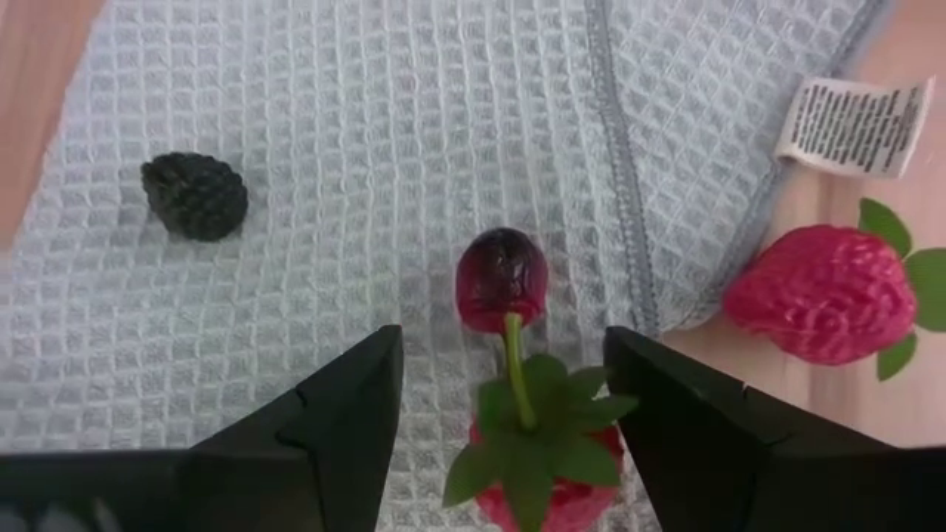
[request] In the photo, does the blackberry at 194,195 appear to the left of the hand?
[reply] yes
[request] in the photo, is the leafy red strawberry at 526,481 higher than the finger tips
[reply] no
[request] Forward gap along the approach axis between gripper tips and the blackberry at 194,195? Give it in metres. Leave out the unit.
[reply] 0.020
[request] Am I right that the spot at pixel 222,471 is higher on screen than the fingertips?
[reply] no
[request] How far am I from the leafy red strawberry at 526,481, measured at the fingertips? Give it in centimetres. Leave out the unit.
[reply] 3.1
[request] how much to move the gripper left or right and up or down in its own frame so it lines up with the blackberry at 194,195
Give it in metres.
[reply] left 0.078, up 0.030
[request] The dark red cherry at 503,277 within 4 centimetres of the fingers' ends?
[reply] yes
